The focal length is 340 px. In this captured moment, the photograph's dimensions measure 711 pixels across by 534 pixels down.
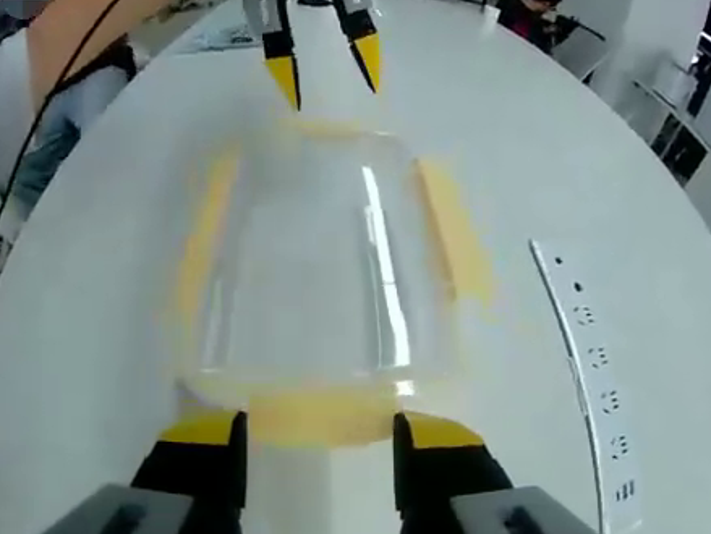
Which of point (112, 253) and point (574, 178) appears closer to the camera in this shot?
point (112, 253)

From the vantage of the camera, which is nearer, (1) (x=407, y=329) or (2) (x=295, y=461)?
(2) (x=295, y=461)

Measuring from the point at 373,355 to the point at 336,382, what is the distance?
33 mm

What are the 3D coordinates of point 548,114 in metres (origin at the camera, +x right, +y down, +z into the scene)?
(0.385, -0.294, 0.545)

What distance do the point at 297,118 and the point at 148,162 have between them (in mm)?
198

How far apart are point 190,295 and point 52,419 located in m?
0.161

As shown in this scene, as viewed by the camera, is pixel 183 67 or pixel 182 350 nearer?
pixel 182 350

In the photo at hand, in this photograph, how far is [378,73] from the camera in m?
0.243

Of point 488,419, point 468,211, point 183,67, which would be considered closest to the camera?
point 488,419

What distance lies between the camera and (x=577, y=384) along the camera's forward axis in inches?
9.23

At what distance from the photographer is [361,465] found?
0.191 meters

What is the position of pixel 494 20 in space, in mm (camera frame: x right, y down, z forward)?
(637, -1052, 1104)

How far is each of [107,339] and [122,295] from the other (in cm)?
4.2

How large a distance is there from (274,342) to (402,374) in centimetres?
9.3

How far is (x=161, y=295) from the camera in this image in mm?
244

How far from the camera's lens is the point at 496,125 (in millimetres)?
466

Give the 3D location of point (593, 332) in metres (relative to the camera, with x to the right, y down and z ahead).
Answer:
(0.229, 0.061, 0.265)

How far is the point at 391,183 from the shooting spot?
348 millimetres

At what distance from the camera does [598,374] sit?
0.240 metres

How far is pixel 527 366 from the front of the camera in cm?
24.2

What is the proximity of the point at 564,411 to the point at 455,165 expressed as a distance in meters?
0.289

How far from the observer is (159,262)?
0.262 meters

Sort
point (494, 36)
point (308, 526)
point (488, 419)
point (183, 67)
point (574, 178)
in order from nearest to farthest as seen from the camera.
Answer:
1. point (308, 526)
2. point (488, 419)
3. point (574, 178)
4. point (183, 67)
5. point (494, 36)
